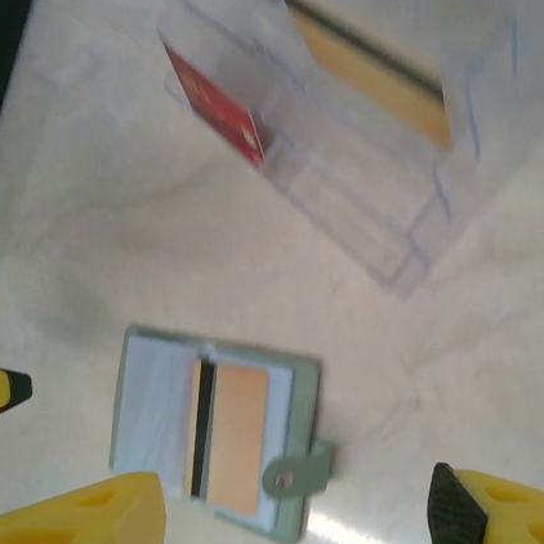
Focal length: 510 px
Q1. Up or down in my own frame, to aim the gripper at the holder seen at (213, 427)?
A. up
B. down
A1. B

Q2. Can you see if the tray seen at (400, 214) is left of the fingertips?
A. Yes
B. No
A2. B

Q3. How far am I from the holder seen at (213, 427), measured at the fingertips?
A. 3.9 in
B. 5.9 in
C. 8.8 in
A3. C

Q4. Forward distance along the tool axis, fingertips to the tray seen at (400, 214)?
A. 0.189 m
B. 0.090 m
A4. A

